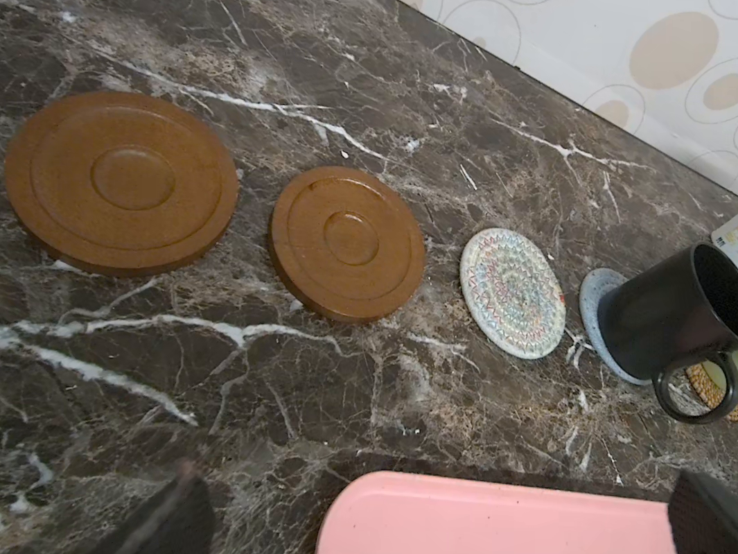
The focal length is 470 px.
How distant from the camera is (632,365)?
37.3cm

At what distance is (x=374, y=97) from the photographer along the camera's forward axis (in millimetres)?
403

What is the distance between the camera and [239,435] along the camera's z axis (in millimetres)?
261

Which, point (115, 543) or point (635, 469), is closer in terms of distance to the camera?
point (115, 543)

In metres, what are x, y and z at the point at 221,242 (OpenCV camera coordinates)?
(-0.086, -0.021, 0.298)

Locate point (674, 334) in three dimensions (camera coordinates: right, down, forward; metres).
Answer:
(0.237, 0.042, 0.332)

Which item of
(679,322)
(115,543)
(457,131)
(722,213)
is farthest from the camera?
(722,213)

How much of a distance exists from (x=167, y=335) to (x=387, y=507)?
147 millimetres

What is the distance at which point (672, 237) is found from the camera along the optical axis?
0.518m

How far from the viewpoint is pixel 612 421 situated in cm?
36.4

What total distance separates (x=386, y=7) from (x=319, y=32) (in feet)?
0.327

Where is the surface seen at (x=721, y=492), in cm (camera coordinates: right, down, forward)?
(6.5, 3.7, 8.0)

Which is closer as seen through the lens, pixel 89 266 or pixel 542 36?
pixel 89 266

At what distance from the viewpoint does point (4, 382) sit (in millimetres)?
236

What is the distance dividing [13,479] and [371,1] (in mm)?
436

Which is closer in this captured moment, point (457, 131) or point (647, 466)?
point (647, 466)

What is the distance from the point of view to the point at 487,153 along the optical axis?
43.7 centimetres

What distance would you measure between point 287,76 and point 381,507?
29.5 centimetres

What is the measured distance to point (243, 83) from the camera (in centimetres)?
35.2

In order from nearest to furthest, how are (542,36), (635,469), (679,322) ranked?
(679,322)
(635,469)
(542,36)

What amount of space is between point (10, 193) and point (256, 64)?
181 millimetres

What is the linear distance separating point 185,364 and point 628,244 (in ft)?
1.442

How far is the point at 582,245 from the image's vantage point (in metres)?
0.440
